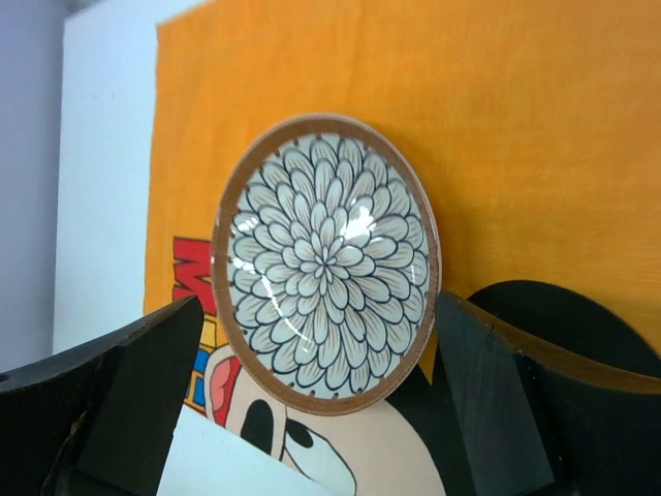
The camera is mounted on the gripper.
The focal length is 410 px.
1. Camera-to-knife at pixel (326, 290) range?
knife not visible
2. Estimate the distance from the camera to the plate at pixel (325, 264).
about 307 millimetres
